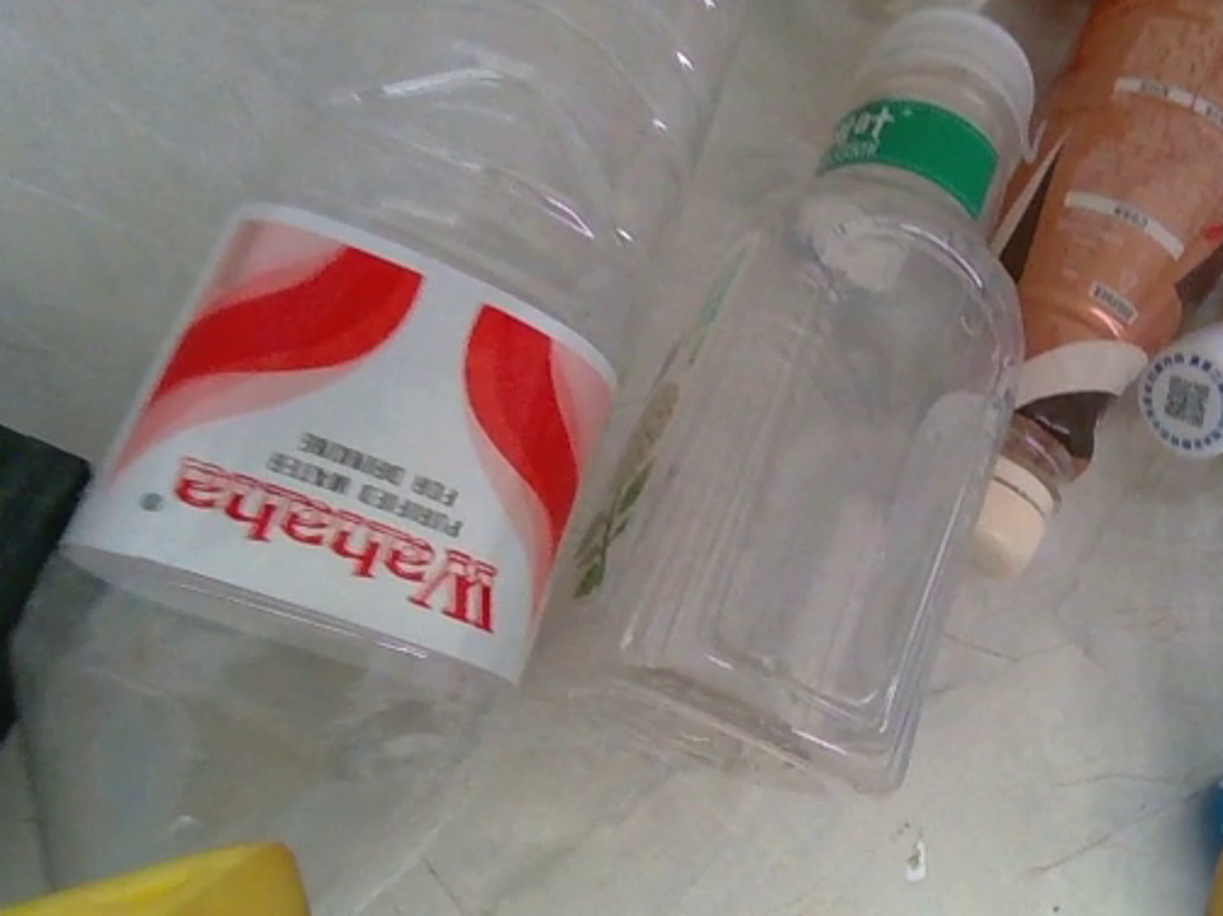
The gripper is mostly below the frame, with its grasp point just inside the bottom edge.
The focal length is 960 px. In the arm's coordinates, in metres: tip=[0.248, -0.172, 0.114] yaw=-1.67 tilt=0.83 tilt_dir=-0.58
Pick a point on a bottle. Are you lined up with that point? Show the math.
Bottle: at (802, 476)
Spot straight below the gripper: (517, 843)
Error right in the picture ≈ 0.029 m
Error up in the picture ≈ 0.058 m
Picture right, in the arm's axes = (cos(yaw), sin(yaw)) = (cos(-1.67), sin(-1.67)) = (-0.099, -0.995)
Picture up, in the arm's axes = (-sin(yaw), cos(yaw)) = (0.995, -0.099)
Move = error right × picture right + error up × picture up = 0.029 × (-0.099, -0.995) + 0.058 × (0.995, -0.099) = (0.055, -0.035) m
New position = tip + move = (0.248, -0.172) + (0.055, -0.035) = (0.303, -0.207) m
Length of the move = √(0.055² + (-0.035)²) = 0.065 m
Lined up (within 0.02 m)? 0.065 ≥ 0.02, so no
